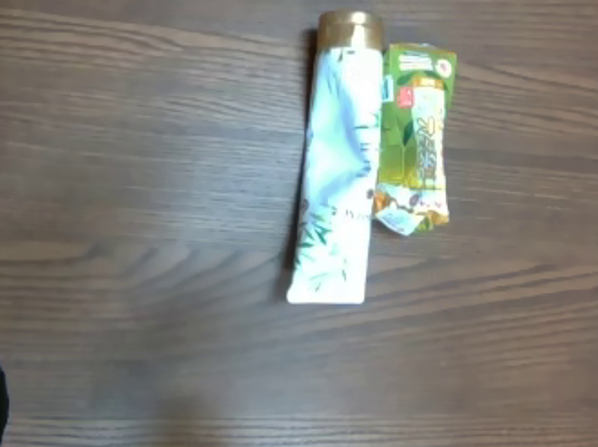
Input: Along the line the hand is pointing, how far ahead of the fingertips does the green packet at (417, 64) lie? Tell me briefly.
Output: Still 0.354 metres.
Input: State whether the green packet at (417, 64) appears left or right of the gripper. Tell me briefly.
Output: My answer: right.
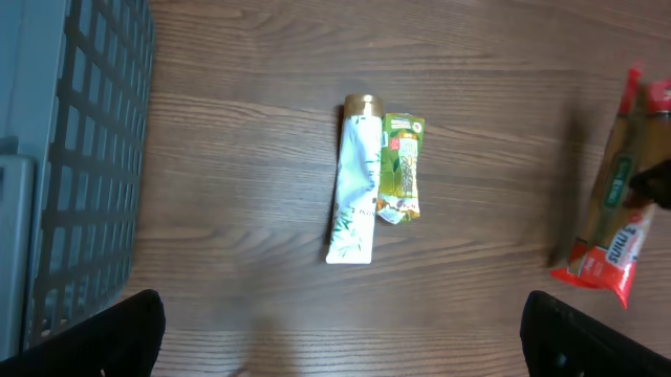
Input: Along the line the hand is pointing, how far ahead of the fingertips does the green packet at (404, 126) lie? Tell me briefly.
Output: Still 0.353 metres.
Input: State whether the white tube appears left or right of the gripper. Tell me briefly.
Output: My answer: right.
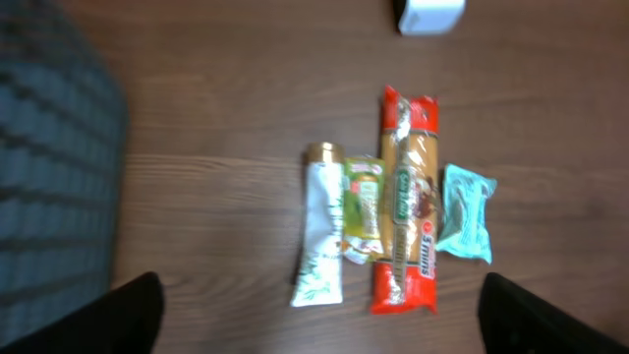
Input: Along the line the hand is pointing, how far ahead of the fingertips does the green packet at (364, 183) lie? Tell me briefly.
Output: Still 0.301 metres.
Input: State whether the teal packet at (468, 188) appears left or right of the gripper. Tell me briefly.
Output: My answer: right.
